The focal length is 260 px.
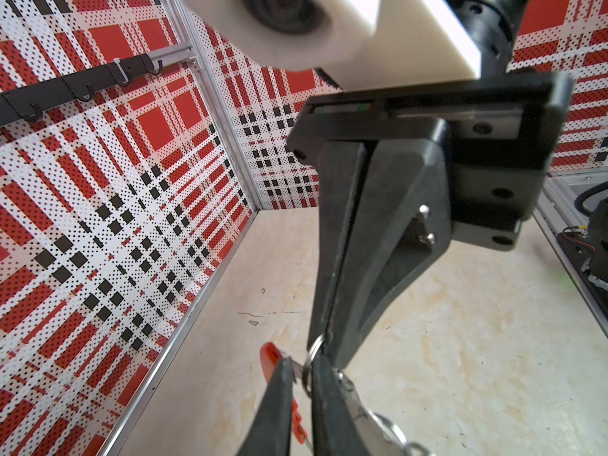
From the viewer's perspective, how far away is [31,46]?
0.361m

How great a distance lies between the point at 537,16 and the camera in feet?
1.554

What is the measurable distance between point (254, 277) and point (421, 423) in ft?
1.373

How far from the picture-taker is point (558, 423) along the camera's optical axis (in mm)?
312

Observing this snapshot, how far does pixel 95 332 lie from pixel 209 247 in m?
0.318

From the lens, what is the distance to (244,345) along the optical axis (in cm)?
49.9

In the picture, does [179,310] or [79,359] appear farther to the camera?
[179,310]

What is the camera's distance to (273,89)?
66.3 centimetres

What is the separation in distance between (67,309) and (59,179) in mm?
196

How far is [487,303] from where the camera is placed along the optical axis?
17.20 inches

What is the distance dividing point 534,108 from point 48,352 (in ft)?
1.961

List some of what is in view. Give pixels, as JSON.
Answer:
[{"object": "small silver ring", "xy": [313, 350]}]

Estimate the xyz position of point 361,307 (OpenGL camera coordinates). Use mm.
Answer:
(21, -27, -95)

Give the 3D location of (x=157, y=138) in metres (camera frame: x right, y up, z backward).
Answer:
(-0.326, 0.186, -0.563)

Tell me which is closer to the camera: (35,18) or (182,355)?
(35,18)

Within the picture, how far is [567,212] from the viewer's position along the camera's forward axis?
529 millimetres

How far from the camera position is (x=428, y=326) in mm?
435

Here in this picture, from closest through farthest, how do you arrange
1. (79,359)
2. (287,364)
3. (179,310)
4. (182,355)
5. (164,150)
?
(287,364) < (79,359) < (182,355) < (164,150) < (179,310)
